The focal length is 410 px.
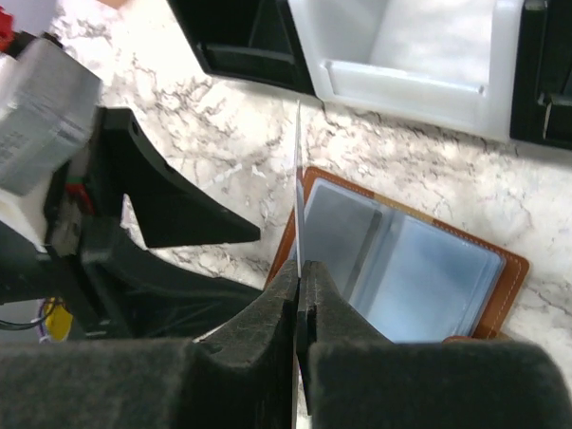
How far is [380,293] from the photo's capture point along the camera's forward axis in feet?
0.816

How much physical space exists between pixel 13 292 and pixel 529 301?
0.255 metres

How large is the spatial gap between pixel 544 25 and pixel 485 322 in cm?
14.5

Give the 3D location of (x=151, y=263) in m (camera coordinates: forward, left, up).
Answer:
(0.197, 0.062, -0.023)

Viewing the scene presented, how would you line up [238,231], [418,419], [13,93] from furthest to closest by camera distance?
[238,231] > [13,93] > [418,419]

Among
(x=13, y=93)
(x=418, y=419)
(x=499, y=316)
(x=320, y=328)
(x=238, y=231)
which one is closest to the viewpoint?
(x=418, y=419)

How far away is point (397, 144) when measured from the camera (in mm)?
258

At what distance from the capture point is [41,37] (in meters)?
0.156

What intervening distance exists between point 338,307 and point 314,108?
9.03 inches

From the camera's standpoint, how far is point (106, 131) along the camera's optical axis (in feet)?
0.706

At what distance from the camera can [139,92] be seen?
45.8cm

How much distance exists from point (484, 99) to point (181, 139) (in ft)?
0.965

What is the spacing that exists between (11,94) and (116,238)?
6.7 cm

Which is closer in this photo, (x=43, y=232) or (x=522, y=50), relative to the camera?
(x=522, y=50)

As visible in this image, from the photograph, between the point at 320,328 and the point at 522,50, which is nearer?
the point at 320,328

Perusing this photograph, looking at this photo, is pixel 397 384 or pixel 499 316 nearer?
pixel 397 384

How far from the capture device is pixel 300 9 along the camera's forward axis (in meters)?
0.221

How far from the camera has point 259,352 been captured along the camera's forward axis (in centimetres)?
7.0

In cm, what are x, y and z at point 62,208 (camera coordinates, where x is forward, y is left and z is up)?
(18.4, 9.5, 0.3)

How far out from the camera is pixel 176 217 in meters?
0.264

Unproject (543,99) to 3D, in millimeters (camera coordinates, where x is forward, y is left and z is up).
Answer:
(166, -110, 49)

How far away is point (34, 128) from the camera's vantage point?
14.3 cm

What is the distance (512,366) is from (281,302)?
75mm
